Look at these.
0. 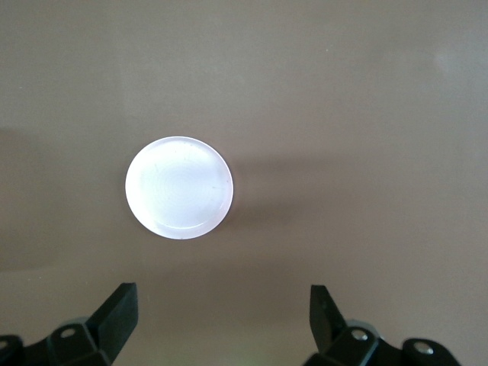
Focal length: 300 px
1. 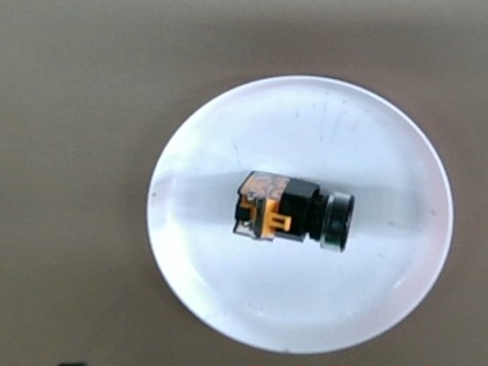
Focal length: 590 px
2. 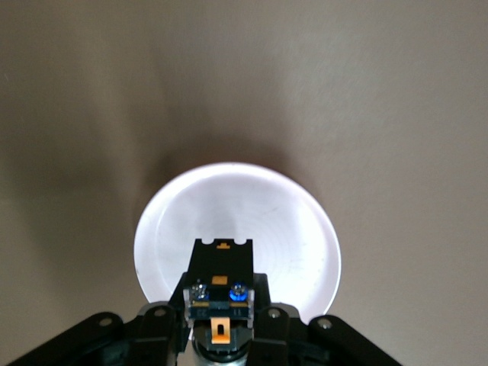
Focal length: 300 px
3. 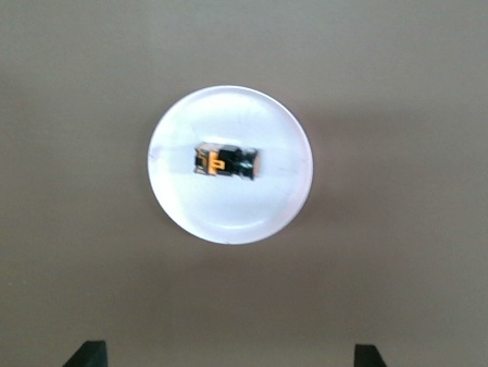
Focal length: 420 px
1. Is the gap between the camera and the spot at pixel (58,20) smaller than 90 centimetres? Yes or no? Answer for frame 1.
yes
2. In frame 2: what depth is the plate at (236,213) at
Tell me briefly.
Roughly 26.6 centimetres.
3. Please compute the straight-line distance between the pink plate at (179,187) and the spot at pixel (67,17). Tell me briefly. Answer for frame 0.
It's about 31.9 centimetres.
